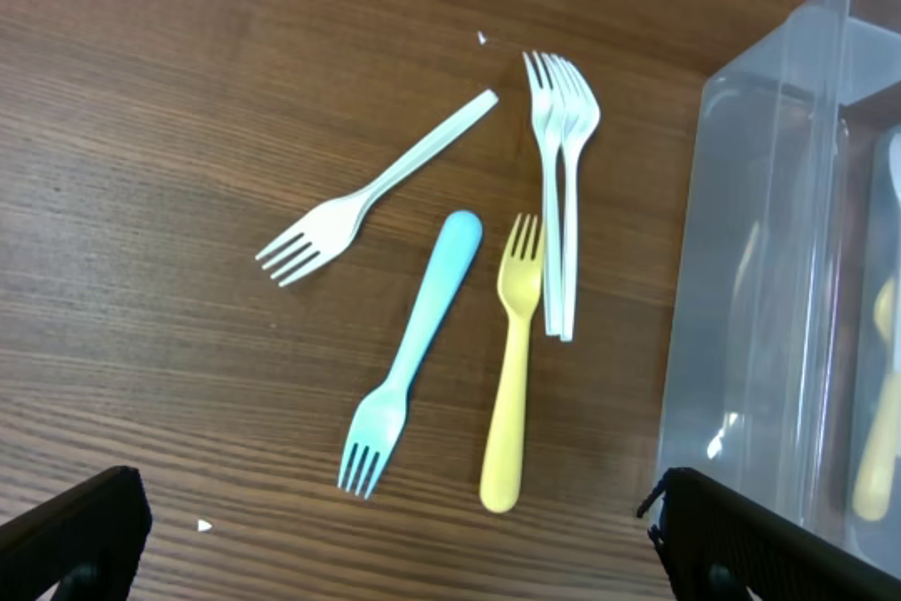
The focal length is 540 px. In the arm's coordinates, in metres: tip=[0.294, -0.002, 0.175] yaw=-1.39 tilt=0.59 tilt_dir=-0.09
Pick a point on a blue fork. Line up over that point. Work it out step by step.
Blue fork: at (381, 411)
Spot straight below the gripper: (337, 405)
Gap right in the image ≈ 0.022 m
Gap up in the image ≈ -0.003 m
Image right, in the arm's axes = (cos(yaw), sin(yaw)) = (cos(-1.39), sin(-1.39)) = (0.180, -0.984)
Image up, in the arm's axes = (-sin(yaw), cos(yaw)) = (0.984, 0.180)
Move = gap right · image right + gap up · image up = 0.022 · (0.180, -0.984) + (-0.003) · (0.984, 0.180) = (0.001, -0.022) m
Target = tip + move = (0.294, -0.002) + (0.001, -0.022) = (0.295, -0.024) m
Distance to move = √(0.001² + (-0.022)²) = 0.022 m
Lined up before moving (within 0.02 m)? 0.022 ≥ 0.02, so no
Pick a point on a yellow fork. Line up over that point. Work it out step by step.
Yellow fork: at (523, 257)
Spot straight below the gripper: (337, 405)
Gap right in the image ≈ 0.101 m
Gap up in the image ≈ 0.082 m
Image right, in the arm's axes = (cos(yaw), sin(yaw)) = (cos(-1.39), sin(-1.39)) = (0.180, -0.984)
Image up, in the arm's axes = (-sin(yaw), cos(yaw)) = (0.984, 0.180)
Move = gap right · image right + gap up · image up = 0.101 · (0.180, -0.984) + 0.082 · (0.984, 0.180) = (0.099, -0.085) m
Target = tip + move = (0.294, -0.002) + (0.099, -0.085) = (0.393, -0.087) m
Distance to move = √(0.099² + (-0.085)²) = 0.130 m
Lined up before moving (within 0.02 m)? 0.130 ≥ 0.02, so no
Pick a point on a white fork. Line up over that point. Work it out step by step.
White fork: at (314, 241)
Spot straight below the gripper: (337, 405)
Gap right in the image ≈ -0.014 m
Gap up in the image ≈ 0.084 m
Image right, in the arm's axes = (cos(yaw), sin(yaw)) = (cos(-1.39), sin(-1.39)) = (0.180, -0.984)
Image up, in the arm's axes = (-sin(yaw), cos(yaw)) = (0.984, 0.180)
Move = gap right · image right + gap up · image up = -0.014 · (0.180, -0.984) + 0.084 · (0.984, 0.180) = (0.080, 0.029) m
Target = tip + move = (0.294, -0.002) + (0.080, 0.029) = (0.374, 0.027) m
Distance to move = √(0.080² + 0.029²) = 0.085 m
Lined up before moving (within 0.02 m)? 0.085 ≥ 0.02, so no
